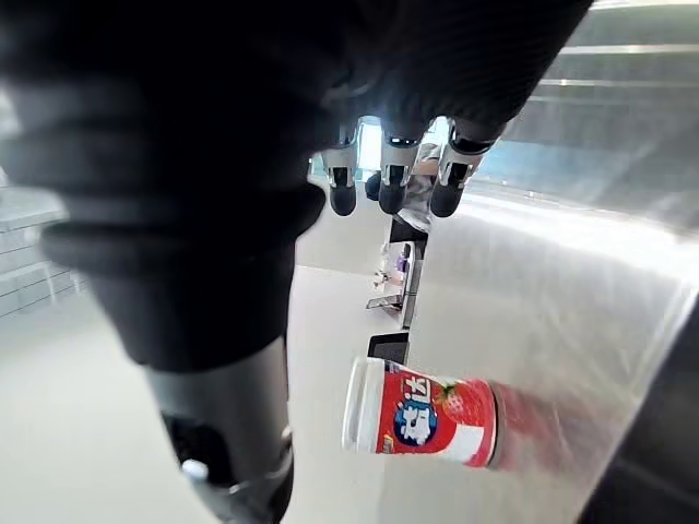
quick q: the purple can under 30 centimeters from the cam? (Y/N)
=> Not in view.
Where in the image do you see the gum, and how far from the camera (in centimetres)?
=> 423,419, 20.8 centimeters
